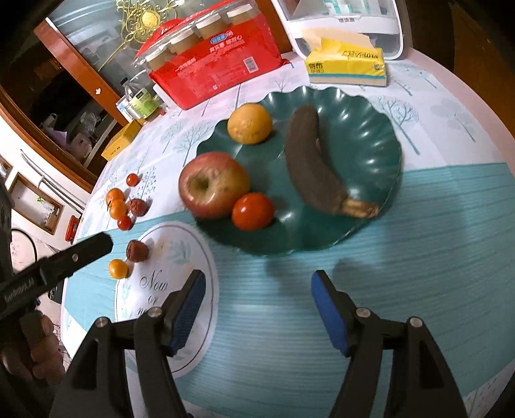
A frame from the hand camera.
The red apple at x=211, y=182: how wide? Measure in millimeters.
60mm
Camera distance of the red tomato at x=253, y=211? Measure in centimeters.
15.9cm
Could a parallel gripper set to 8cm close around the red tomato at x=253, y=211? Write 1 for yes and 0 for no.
1
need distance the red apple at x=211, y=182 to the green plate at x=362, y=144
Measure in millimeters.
154mm
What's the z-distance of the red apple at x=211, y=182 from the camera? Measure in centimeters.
16.1cm
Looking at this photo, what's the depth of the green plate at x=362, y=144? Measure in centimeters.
17.1cm
